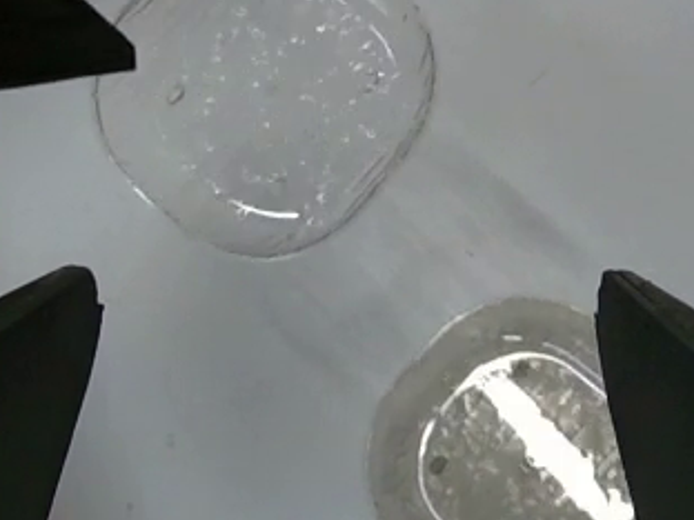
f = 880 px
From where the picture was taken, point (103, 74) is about 38.4 centimetres away.
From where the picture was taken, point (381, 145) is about 38.2 centimetres away.
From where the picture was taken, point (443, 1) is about 55.8 centimetres away.
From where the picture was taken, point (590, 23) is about 50.8 centimetres away.
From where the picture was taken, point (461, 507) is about 42.7 centimetres away.
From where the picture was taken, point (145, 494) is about 49.5 centimetres away.
